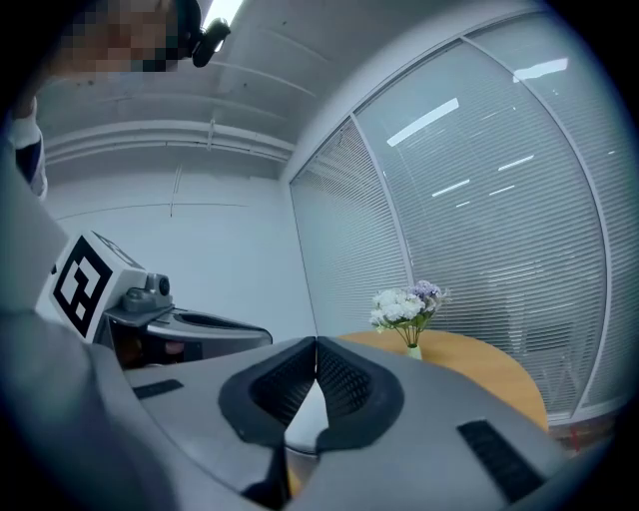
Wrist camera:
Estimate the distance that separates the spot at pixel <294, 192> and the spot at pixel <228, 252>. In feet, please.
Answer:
Approx. 3.2ft.
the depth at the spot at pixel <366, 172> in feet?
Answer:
Approx. 3.1ft.
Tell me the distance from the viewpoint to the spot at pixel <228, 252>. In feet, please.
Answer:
Approx. 4.3ft.
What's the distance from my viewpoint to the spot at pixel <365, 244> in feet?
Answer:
Approx. 3.2ft.
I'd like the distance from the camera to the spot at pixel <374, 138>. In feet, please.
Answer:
Approx. 2.8ft.
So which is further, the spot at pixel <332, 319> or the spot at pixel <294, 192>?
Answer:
The spot at pixel <294, 192>.
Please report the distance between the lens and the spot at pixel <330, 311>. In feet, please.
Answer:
Approx. 4.2ft.
